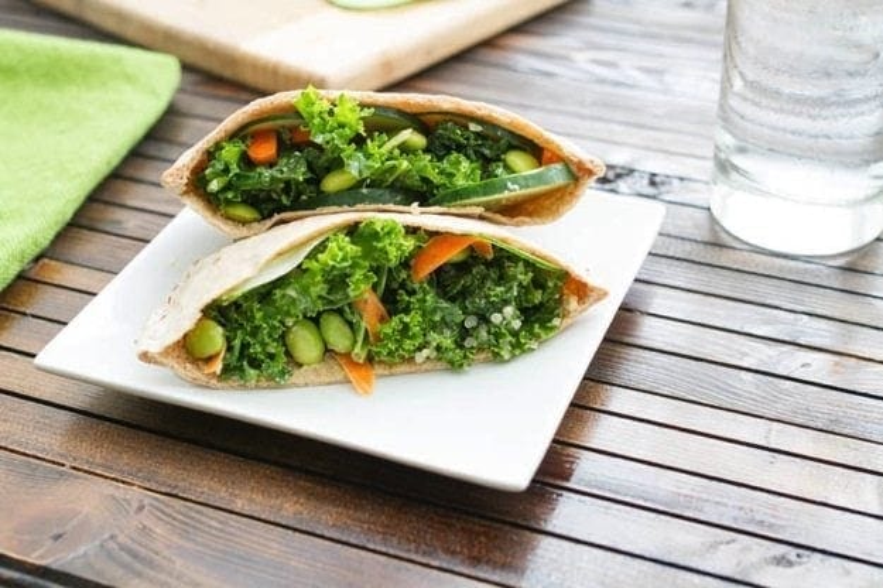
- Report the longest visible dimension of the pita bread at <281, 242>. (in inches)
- 6 inches
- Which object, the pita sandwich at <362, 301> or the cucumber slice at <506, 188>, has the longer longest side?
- the pita sandwich
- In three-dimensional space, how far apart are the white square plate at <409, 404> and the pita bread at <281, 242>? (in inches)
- 3 inches
